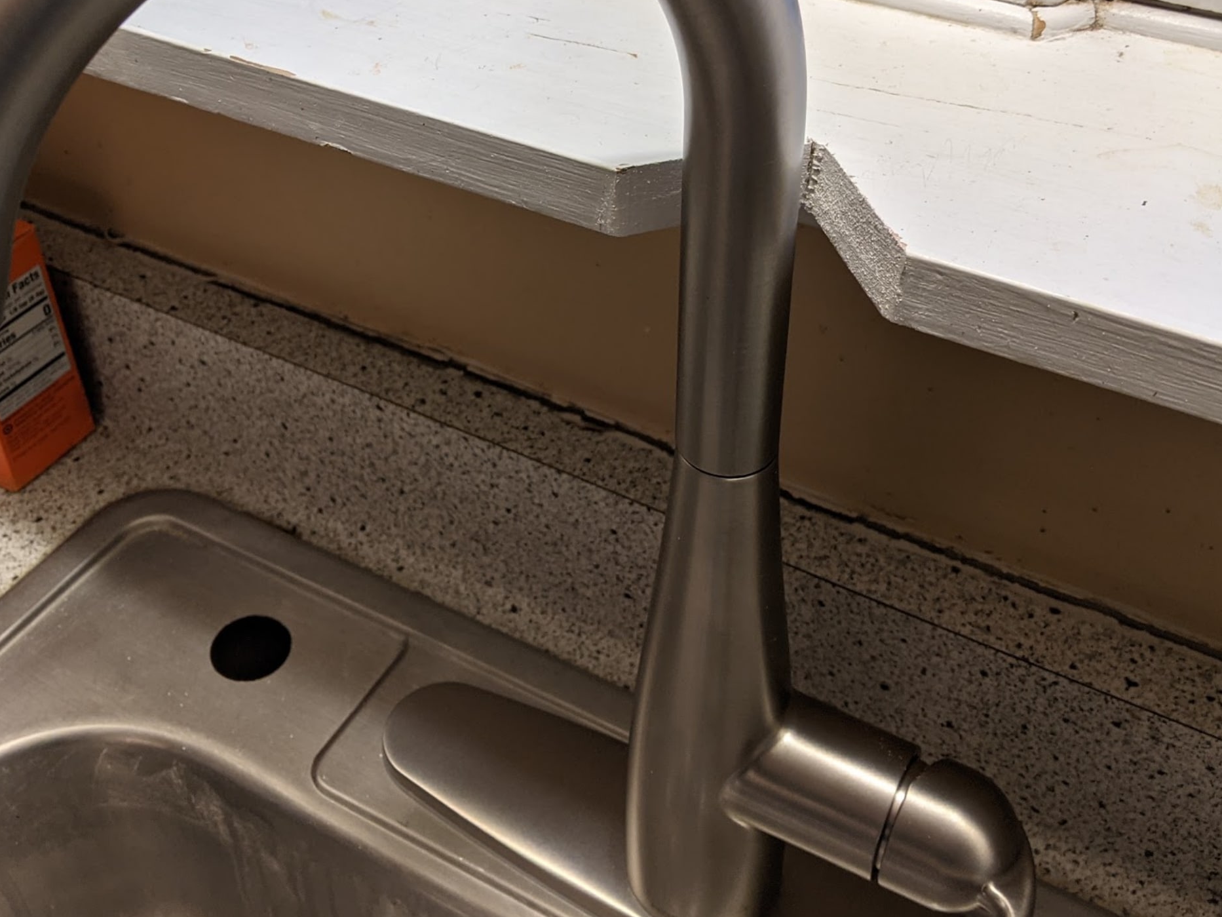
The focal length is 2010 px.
Depth to the nutrition facts label, please. Roughly is fine.
774 mm
which is nearer, the faucet neck column or the spot at pixel <385, 417>
the faucet neck column
What's the depth to the spot at pixel <180, 340>? Roughly is fine.
780 mm
What is the true 3D distance from the faucet neck column at <707, 702> to the nutrition facts label at <24, 345>? Roughly is fine.
332 mm
What's the z-distance of the spot at pixel <830, 182> from the camera? Roughly is fine.
562 mm
Estimate depth: the spot at pixel <543, 641>. Roughly is fine.
734 mm
